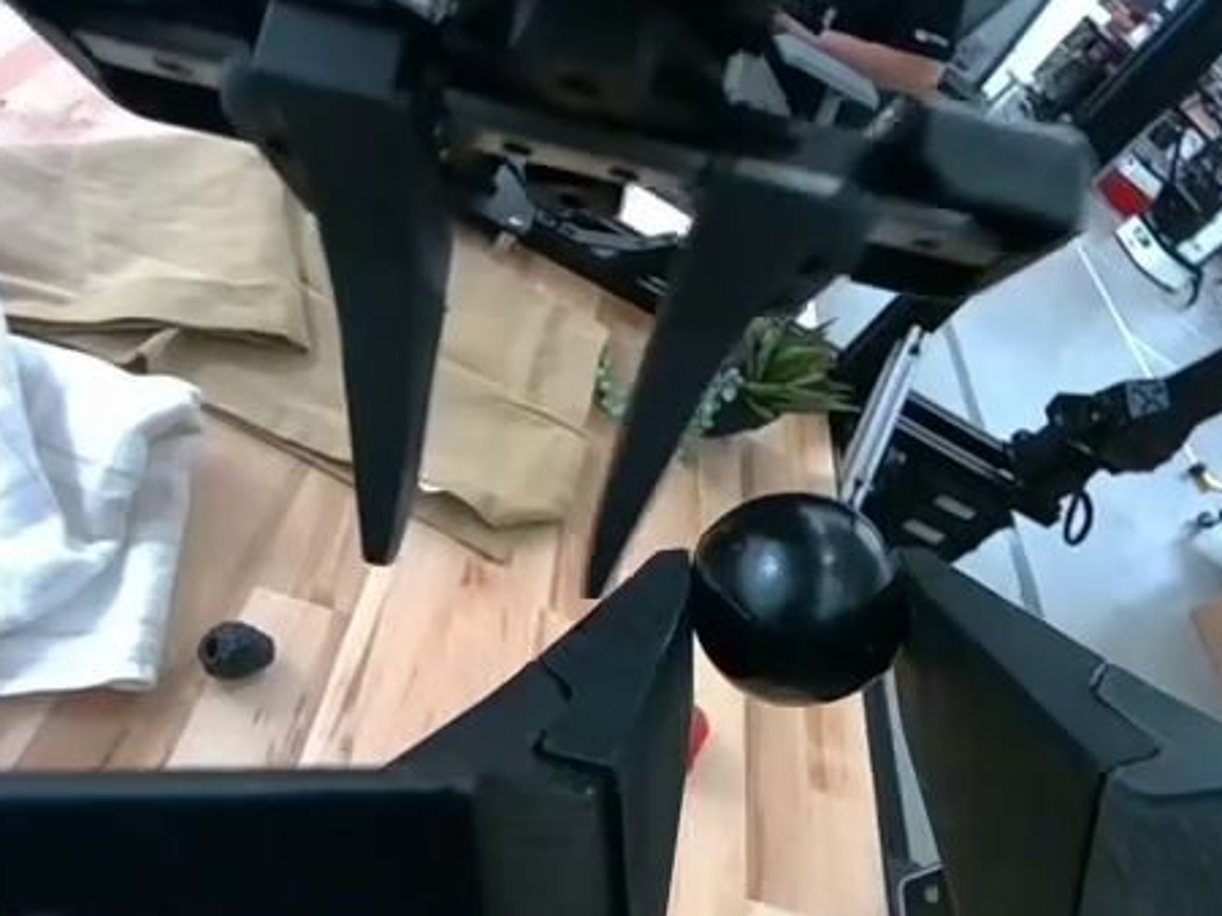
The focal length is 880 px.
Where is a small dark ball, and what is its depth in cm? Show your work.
Location: (792, 600)
Edge pixels: (797, 494), (797, 705)
Apparent size = 705 - 494 = 211 px
True size ≈ 2.4 cm
Depth = focal length × true size / apparent size = 880 × 2.4 / 211 = 10.0 cm
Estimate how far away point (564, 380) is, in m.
0.598
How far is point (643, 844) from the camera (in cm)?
7.2
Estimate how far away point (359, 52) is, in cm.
13.7
